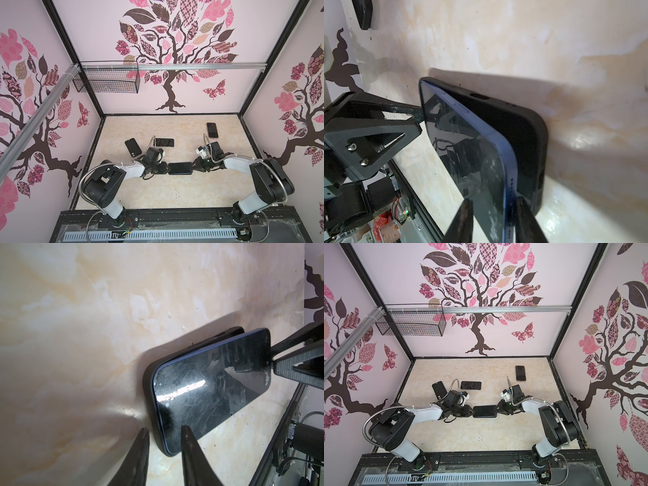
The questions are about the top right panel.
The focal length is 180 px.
**Does the hand's line of travel pass the phone case near (531, 131) at a distance of 2 centimetres or less?**
no

**How far is the phone case near (531, 131) from me, looking through this camera? Use a full sentence.**
From the look of it, the phone case near (531, 131) is 9.4 centimetres from the camera.

